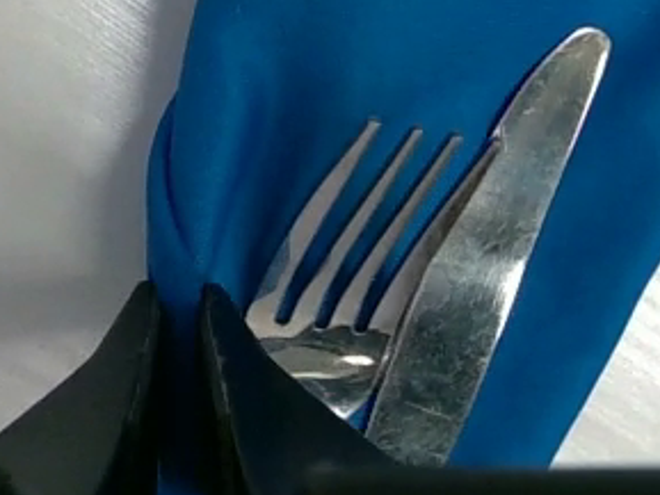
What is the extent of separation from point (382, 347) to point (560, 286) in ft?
0.118

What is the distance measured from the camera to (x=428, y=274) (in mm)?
164

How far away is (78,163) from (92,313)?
2.7cm

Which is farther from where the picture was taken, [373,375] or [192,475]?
[373,375]

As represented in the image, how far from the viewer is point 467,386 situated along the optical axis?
17.5 centimetres

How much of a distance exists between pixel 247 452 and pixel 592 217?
0.107 meters

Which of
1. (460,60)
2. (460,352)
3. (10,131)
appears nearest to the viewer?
(10,131)

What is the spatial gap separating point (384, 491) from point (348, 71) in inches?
4.55

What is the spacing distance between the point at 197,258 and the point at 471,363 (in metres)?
0.059

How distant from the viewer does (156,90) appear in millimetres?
135

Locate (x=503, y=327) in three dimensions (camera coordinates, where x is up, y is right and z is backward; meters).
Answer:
(-0.015, 0.031, -0.174)

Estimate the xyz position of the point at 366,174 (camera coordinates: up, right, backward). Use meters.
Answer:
(0.012, 0.006, -0.153)

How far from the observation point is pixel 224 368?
10.8 cm

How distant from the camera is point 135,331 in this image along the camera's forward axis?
0.121m

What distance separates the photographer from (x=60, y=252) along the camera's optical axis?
140 millimetres

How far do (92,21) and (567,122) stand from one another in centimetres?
8.3

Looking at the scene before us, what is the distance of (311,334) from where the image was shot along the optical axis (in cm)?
16.1

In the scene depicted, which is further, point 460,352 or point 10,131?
point 460,352

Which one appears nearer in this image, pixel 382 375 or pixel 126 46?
pixel 126 46

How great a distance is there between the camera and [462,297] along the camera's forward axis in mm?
168

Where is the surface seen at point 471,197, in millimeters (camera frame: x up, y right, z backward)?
(9, 24, -161)

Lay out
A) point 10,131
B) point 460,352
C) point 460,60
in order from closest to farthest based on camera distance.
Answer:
point 10,131, point 460,60, point 460,352

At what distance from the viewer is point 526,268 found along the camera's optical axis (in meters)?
0.170
